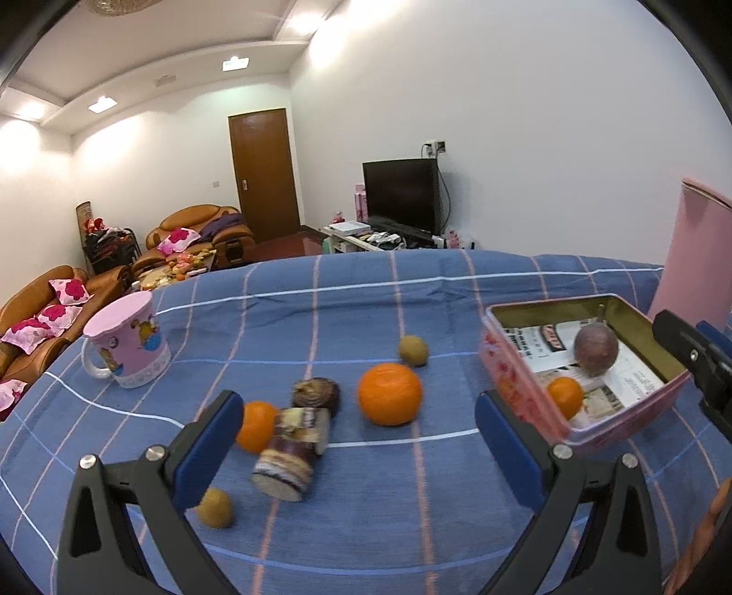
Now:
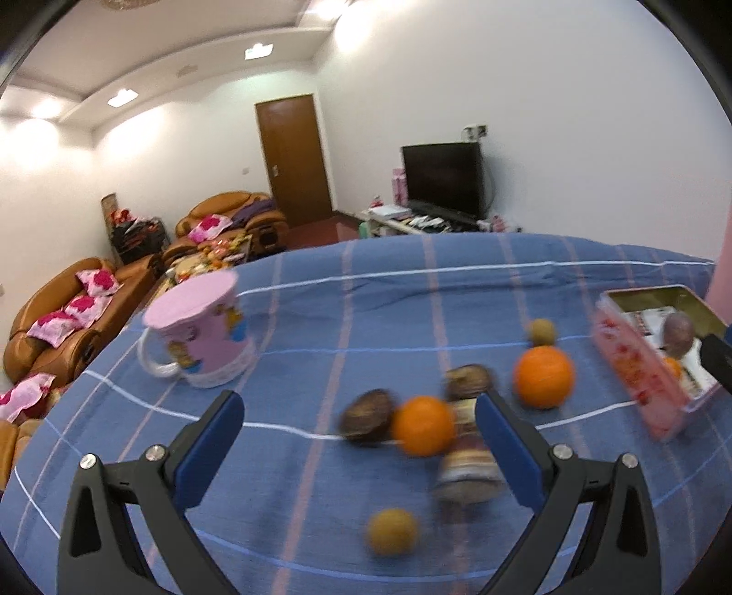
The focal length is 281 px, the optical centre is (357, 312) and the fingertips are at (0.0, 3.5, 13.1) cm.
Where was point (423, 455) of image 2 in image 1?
[248, 449]
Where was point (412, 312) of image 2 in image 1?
[294, 328]
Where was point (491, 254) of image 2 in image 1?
[379, 272]
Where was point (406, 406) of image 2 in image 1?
[246, 408]
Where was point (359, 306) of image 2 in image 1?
[251, 323]
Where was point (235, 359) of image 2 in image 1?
[149, 365]
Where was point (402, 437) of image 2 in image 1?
[239, 433]
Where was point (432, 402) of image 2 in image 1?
[264, 407]
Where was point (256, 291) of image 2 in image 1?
[178, 308]
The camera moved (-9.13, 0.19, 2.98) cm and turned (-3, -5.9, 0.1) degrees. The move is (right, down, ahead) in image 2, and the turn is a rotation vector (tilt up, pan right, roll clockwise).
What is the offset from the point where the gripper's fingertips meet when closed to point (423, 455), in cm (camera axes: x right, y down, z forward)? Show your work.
Match in image 1: (248, 449)
Lens distortion: too large to triangulate
Estimated depth ≈ 13.8 cm
Right of the camera ≈ 3.6 cm
Down from the camera ≈ 7.9 cm
Offset = (right, down, depth) - fingertips = (3.6, 7.9, 13.8) - (0.0, 3.5, 13.1) = (3.6, 4.4, 0.7) cm
Between the fingers? no
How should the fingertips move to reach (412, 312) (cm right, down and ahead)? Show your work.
Match in image 1: (294, 328)
Lens distortion: small
Without the rotation = (294, 328) rotated by (3, 5.9, -0.1) degrees = (324, 313)
Shift in x = 324 - 412 = -88 px
Pixels from centre = 324 - 357 = -33 px
Depth = (focal length * move right - pixels from centre * move ahead) / shift = (281 * (-9.13) - (-33) * 2.98) / (-88) = (-2565.53 - (-98.34)) / (-88) = -2467.19 / (-88) = 28.0 cm
Right of the camera = (x - centre x) * depth / focal length = (412 - 357) * 28.0 / 281 = 5.5 cm
Down from the camera = (y - centre y) * depth / focal length = (312 - 312) * 28.0 / 281 = 0.0 cm
Offset = (right, down, depth) - fingertips = (5.5, 0.0, 28.0) - (0.0, 3.5, 13.1) = (5.5, -3.5, 14.9) cm
Between the fingers? no
